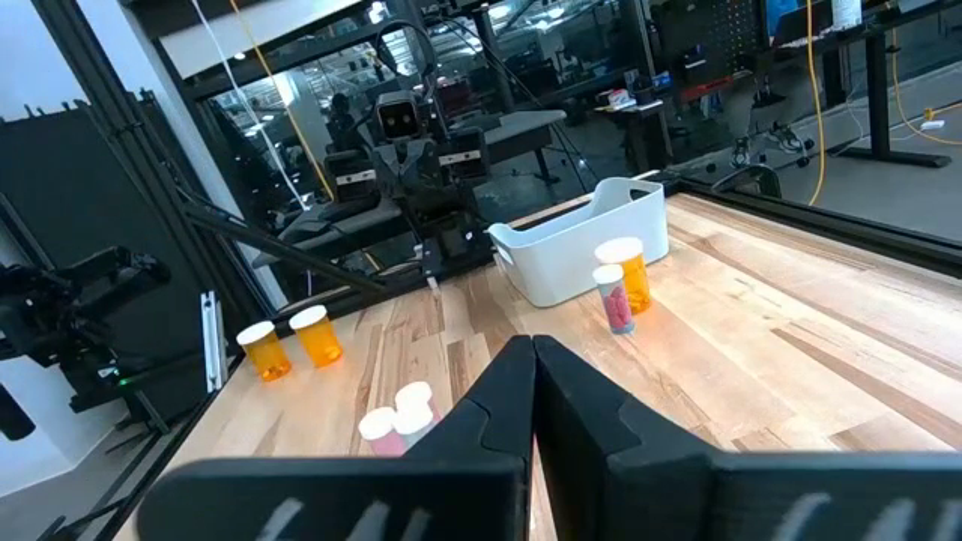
- Which horizontal side of the robot's hand does the white rectangular plastic bin at (546, 260) occupy in the photo? Answer in JSON.
- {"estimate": "right"}
- jaws left of the small cap at (623, 248)? Answer in JSON.
- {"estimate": true}
